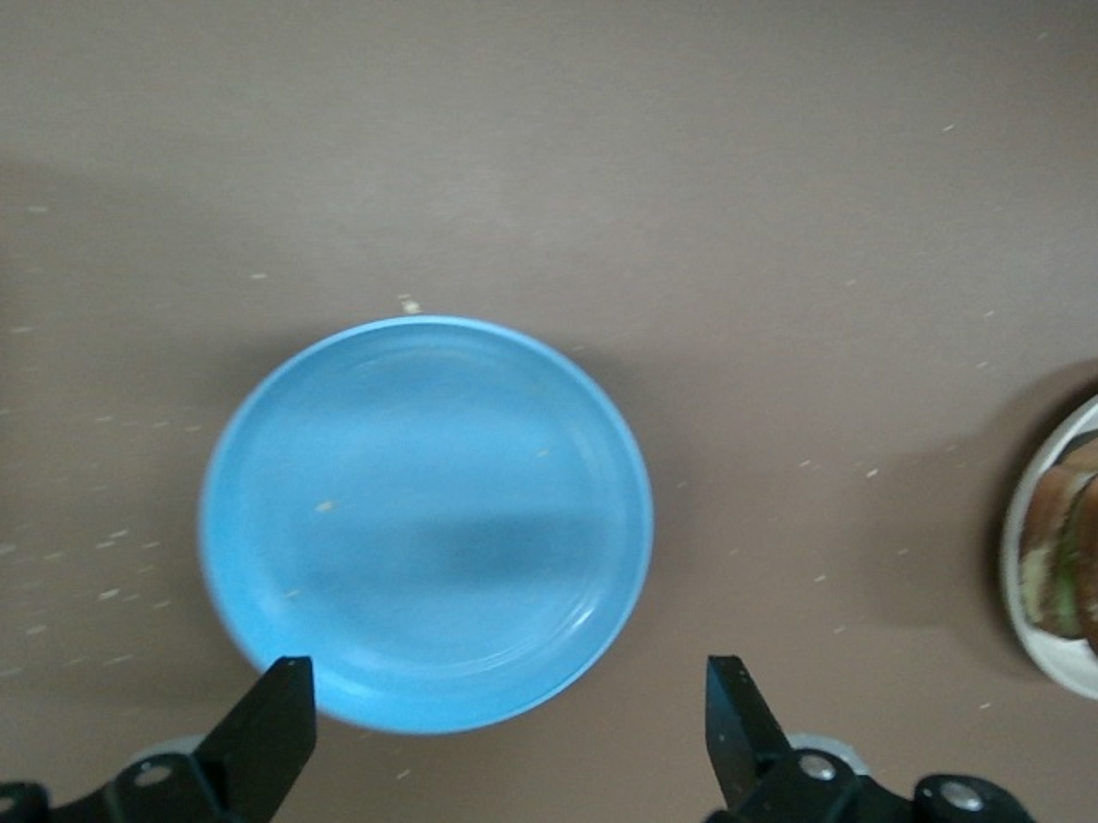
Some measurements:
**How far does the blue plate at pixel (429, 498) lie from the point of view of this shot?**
roughly 31 centimetres

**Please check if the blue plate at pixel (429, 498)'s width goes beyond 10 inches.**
no

